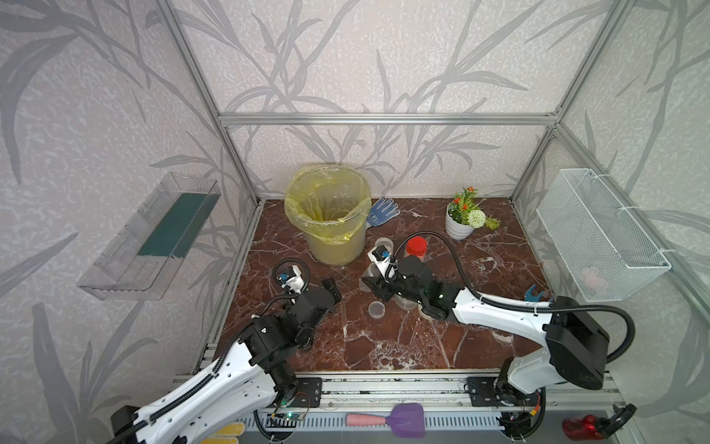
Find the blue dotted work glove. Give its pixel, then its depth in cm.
(384, 209), 118.5 cm
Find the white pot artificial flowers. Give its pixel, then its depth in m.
(462, 216), 0.986 m
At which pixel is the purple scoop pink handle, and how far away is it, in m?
(404, 418), 0.706 m
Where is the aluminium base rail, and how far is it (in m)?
(342, 391), 0.767 m
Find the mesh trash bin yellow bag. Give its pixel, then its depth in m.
(331, 205), 1.019 m
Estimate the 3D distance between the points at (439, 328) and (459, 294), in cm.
33.5
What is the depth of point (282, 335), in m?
0.511
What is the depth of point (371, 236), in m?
1.101
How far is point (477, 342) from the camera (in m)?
0.844
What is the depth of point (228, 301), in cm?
95.0
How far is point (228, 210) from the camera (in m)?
1.072
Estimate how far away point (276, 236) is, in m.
1.100
